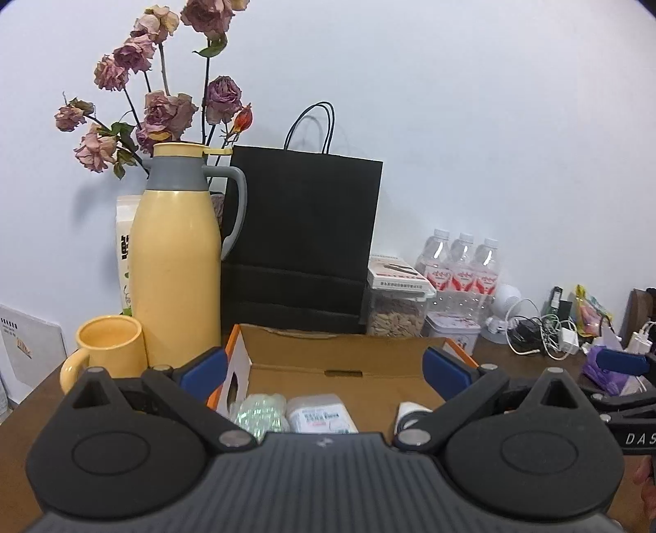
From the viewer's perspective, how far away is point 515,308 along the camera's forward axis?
1.982 feet

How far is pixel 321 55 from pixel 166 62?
1.121 ft

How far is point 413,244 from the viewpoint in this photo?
629 millimetres

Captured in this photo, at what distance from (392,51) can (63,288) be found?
3.296 feet

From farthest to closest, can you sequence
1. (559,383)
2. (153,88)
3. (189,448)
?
(153,88) > (559,383) > (189,448)

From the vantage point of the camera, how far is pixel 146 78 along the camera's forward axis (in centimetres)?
48.1

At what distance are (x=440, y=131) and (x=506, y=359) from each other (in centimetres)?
49.8

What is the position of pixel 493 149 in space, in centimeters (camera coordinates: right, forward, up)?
(37.8, 57.5, 28.2)

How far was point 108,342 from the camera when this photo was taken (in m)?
0.34

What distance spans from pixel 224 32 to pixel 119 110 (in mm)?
422

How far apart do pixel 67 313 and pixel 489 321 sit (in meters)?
1.12

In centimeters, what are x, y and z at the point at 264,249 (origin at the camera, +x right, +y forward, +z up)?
(-10.3, 50.5, 4.2)

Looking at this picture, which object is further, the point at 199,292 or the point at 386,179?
the point at 386,179

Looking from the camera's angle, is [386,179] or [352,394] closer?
[352,394]

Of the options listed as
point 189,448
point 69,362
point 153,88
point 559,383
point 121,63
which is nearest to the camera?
point 189,448

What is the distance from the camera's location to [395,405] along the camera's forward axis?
1.285 ft

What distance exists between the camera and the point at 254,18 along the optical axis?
0.47 m

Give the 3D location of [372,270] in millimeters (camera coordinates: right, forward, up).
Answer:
(76, 495, 6)

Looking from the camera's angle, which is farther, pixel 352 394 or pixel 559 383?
pixel 352 394

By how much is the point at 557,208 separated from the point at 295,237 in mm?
673

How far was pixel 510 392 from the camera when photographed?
7.9 centimetres

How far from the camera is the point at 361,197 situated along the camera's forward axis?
481 mm

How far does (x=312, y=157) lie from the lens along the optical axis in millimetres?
473
